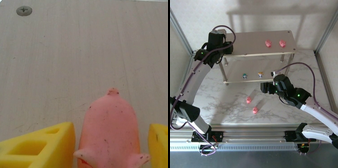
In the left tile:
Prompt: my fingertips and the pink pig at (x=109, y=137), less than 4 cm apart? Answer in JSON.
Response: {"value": true}

